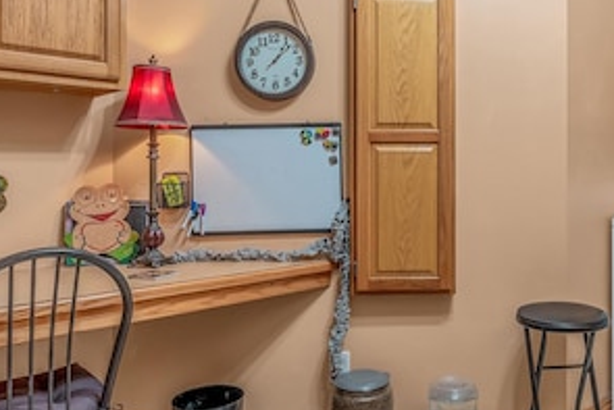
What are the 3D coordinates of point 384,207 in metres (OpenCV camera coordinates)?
(0.31, 0.01, 2.13)

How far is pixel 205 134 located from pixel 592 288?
5.75 feet

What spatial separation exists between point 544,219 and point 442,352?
0.68 m

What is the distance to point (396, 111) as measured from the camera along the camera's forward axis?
210 centimetres

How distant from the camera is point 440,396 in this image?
2.16 meters

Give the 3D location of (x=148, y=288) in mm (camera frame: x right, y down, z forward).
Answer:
(-452, 247, 1836)

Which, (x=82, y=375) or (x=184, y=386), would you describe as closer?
(x=82, y=375)

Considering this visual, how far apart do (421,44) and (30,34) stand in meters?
1.28

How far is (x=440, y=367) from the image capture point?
2205 mm

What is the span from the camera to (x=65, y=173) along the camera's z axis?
231 centimetres

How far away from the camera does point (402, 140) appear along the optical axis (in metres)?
2.10

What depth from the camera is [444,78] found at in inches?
80.4

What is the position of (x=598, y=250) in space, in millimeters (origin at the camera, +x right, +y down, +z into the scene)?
(1291, 206, 2264)

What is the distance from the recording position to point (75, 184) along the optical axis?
233 cm

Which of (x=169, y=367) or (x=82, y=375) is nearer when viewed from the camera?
(x=82, y=375)

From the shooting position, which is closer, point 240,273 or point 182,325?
point 240,273

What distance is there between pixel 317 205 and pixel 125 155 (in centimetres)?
78

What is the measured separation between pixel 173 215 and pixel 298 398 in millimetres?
880

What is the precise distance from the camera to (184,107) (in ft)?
7.62

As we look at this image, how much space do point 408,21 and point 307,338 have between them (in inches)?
51.4

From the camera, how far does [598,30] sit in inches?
86.9
